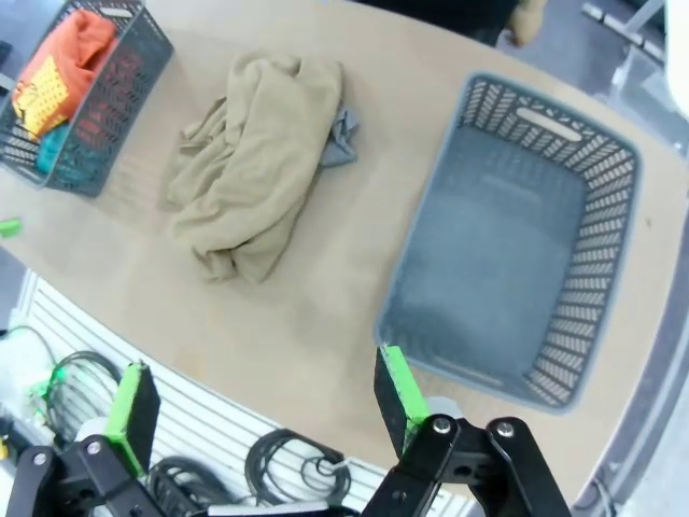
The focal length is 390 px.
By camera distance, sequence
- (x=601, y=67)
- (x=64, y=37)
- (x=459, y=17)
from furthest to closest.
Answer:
(x=601, y=67) → (x=459, y=17) → (x=64, y=37)

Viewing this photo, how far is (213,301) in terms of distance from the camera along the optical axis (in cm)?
49.6

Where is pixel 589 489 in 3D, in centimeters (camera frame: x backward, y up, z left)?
(-121.7, -92.7, -102.5)

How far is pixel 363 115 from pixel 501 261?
0.255m

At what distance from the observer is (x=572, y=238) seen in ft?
1.465

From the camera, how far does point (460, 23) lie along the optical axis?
0.558 m

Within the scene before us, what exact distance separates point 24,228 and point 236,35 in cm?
50.6

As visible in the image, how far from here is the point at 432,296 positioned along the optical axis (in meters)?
0.462

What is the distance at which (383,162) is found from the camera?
18.92 inches

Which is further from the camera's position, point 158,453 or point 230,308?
point 158,453

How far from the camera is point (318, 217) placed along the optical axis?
1.596ft

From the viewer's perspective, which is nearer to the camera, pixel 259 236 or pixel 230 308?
pixel 259 236

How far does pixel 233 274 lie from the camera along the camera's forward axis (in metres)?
0.494

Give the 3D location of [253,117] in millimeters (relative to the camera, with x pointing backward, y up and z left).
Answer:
(-444, 180, 109)

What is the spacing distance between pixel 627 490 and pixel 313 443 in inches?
59.10

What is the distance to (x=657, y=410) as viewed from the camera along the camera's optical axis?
46.22 inches

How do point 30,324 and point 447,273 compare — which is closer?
point 447,273

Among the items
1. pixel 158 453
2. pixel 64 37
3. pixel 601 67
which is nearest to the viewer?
pixel 64 37

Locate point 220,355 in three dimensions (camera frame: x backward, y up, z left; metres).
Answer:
(-0.492, -0.117, 0.162)

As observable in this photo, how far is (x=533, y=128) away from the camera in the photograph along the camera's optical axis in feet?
1.320

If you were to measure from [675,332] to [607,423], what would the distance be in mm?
1249

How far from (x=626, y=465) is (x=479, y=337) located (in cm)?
145.4

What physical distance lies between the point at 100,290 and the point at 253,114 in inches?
13.64
